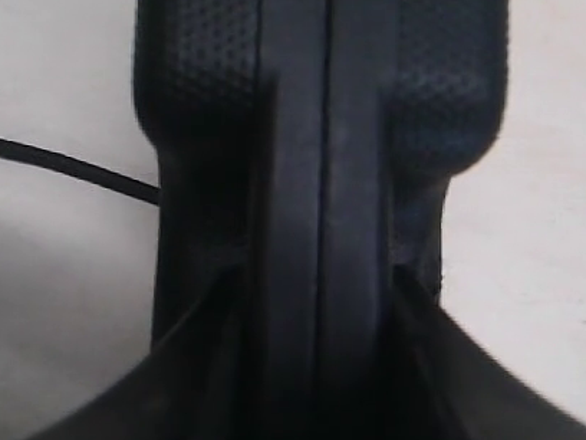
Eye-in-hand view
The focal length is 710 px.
Depth estimate for the point at [540, 114], please.
(a) 17.5 centimeters
(b) 33.2 centimeters
Answer: b
How far is the point at [572, 384] from the point at [487, 255]?
(a) 4.5 centimeters
(b) 11.1 centimeters
(c) 7.0 centimeters
(d) 2.8 centimeters
Answer: c
The point at [444, 107] and the point at [487, 255]: how much farther off is the second one?
(a) 21.6 centimeters
(b) 45.5 centimeters
(c) 4.9 centimeters
(d) 10.3 centimeters
Answer: a
Depth estimate for the point at [494, 115], please.
(a) 23.1 centimeters
(b) 10.8 centimeters
Answer: b
